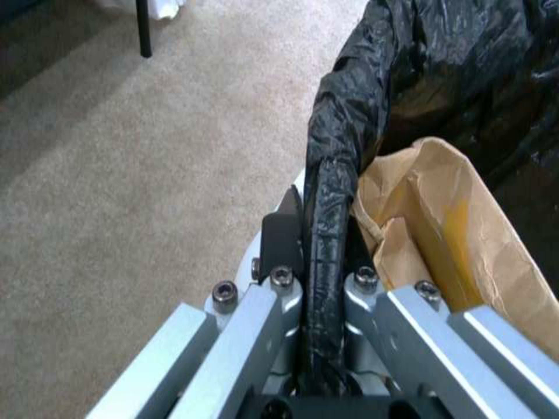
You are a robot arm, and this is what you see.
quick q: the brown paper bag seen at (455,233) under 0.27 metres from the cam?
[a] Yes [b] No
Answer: [a]
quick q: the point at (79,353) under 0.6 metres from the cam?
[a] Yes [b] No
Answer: [a]
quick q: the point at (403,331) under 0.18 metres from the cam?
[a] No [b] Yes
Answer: [b]
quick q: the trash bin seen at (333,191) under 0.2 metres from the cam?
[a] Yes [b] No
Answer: [a]
